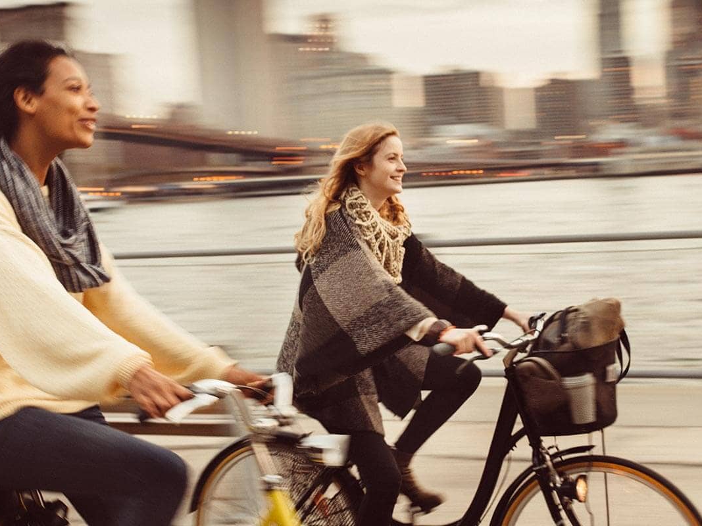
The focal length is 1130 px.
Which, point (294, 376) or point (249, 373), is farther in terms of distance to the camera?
point (294, 376)

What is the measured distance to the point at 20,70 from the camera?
83.5 inches

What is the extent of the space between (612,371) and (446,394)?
0.77 meters

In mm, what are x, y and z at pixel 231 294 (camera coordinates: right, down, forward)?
(-812, 217, 7766)

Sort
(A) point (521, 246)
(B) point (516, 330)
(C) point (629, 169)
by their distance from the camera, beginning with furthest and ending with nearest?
1. (C) point (629, 169)
2. (B) point (516, 330)
3. (A) point (521, 246)

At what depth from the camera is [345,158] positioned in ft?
10.1

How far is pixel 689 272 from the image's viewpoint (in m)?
7.56

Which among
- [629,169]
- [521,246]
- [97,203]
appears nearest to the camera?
[521,246]

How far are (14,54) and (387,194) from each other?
122 cm

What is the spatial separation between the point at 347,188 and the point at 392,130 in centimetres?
21

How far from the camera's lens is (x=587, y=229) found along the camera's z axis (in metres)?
64.7

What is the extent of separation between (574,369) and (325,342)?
74 cm

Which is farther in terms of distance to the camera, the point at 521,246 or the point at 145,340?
the point at 521,246

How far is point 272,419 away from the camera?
2.15 metres

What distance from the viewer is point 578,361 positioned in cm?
248

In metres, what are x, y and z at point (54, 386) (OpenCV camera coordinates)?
(-0.49, 0.20, 1.89)

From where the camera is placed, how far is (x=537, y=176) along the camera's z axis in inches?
2614

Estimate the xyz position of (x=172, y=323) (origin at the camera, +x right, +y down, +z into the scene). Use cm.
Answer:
(-37, 13, 237)

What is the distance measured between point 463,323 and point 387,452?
2.04 ft

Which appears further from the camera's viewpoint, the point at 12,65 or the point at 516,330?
the point at 516,330

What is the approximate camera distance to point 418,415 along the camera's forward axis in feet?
10.6

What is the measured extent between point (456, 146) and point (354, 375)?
56.2 m

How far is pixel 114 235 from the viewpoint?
6600cm
